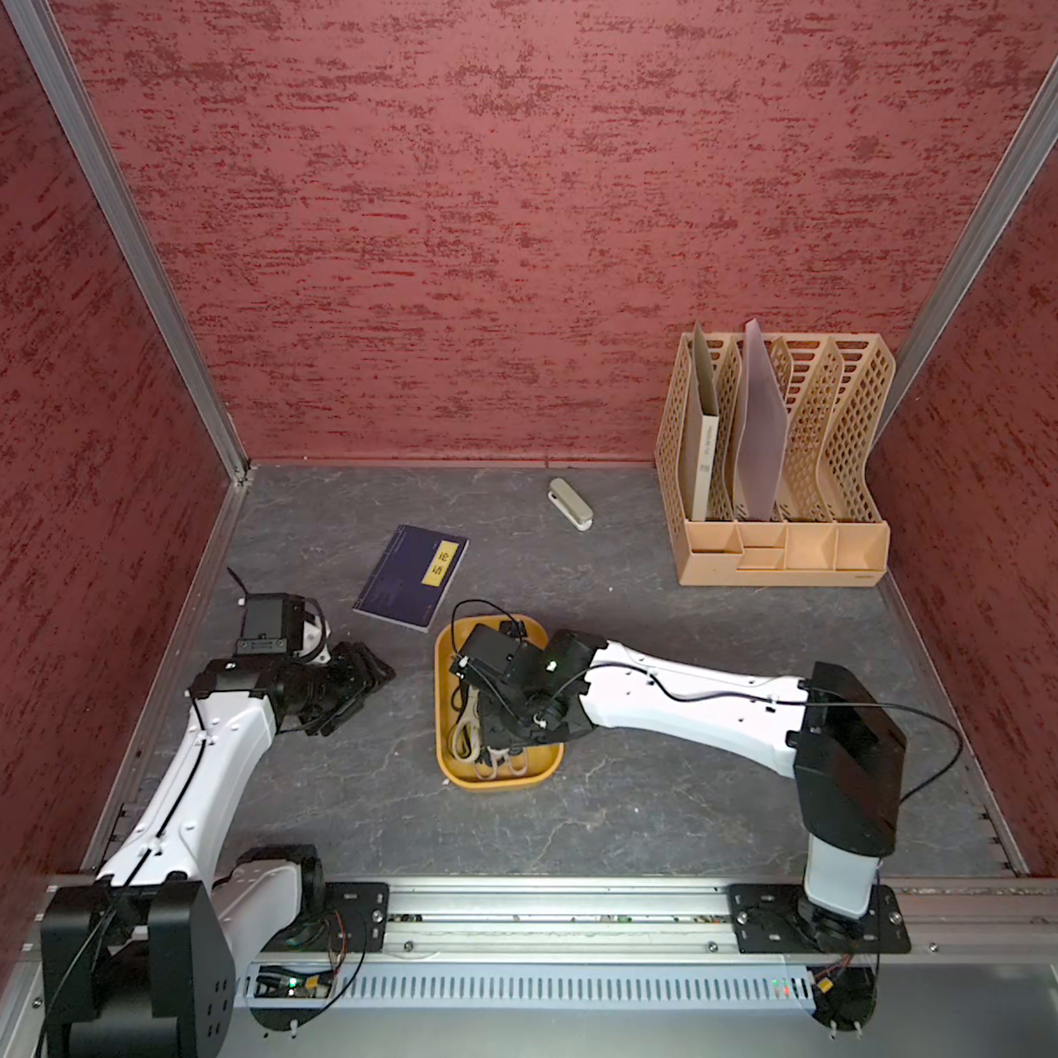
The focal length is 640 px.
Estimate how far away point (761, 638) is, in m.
1.01
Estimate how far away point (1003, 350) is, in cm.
88.7
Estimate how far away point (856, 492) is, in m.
1.12
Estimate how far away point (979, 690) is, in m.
0.93
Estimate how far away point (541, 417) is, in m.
1.18
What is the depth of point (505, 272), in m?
0.96
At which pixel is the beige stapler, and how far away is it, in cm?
(562, 495), 115.0 cm
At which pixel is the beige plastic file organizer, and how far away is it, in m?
(762, 450), 1.048 m
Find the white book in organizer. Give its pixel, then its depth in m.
(704, 413), 0.884 m
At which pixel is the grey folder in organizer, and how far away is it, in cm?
(763, 448), 104.7 cm
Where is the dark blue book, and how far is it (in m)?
(406, 589), 1.043 m
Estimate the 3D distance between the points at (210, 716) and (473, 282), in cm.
71.3
